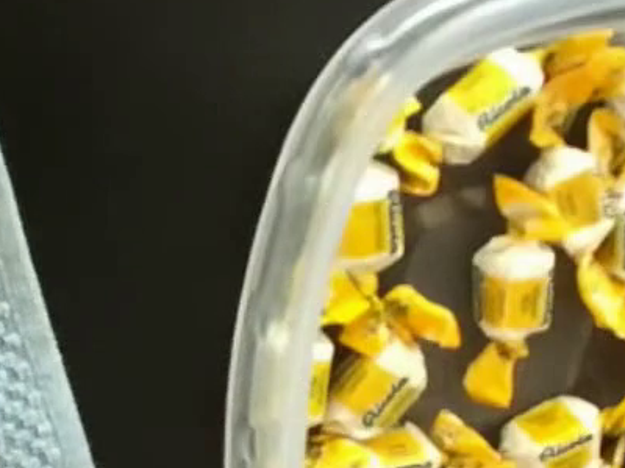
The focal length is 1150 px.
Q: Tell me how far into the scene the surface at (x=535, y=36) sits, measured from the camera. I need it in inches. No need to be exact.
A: 8 in
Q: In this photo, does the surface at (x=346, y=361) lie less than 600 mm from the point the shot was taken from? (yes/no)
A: yes
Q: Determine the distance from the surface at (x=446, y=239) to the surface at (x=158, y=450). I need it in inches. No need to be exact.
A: 3 in
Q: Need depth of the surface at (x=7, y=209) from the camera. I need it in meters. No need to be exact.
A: 0.22 m
